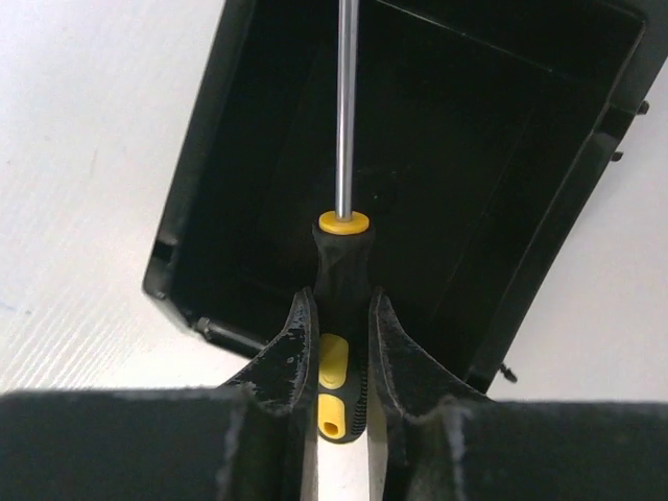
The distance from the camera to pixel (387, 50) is 19.3 cm.
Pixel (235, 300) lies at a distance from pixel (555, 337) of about 15.5 cm.
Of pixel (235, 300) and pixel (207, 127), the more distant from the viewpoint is pixel (235, 300).
